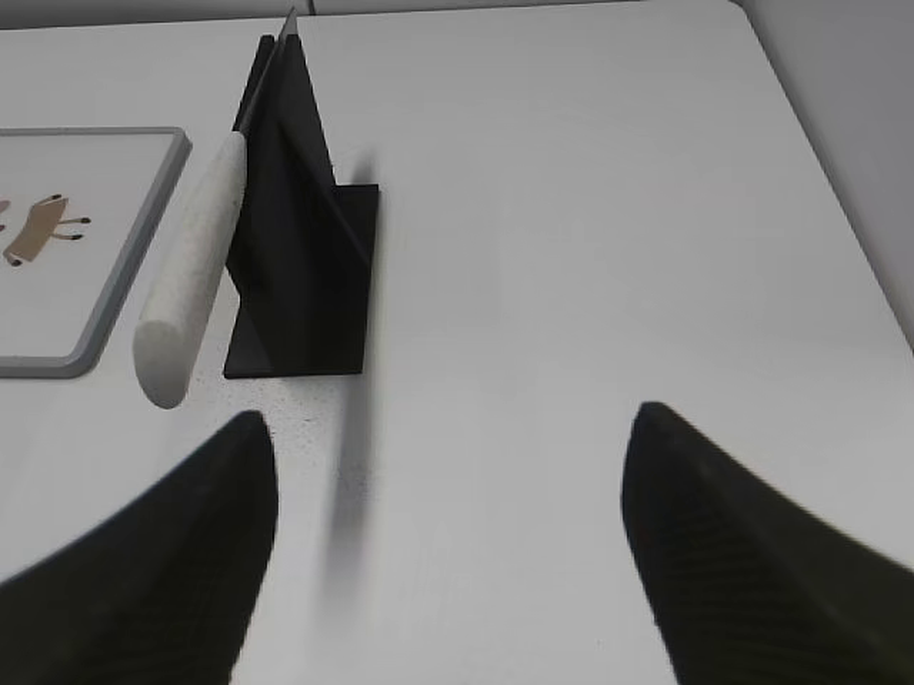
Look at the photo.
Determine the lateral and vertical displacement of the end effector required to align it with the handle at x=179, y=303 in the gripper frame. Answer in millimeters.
left by 90 millimeters and down by 21 millimeters

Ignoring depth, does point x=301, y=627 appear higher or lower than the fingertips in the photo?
lower

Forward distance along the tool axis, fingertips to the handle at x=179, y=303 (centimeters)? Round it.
12 centimeters

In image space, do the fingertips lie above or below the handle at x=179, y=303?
below

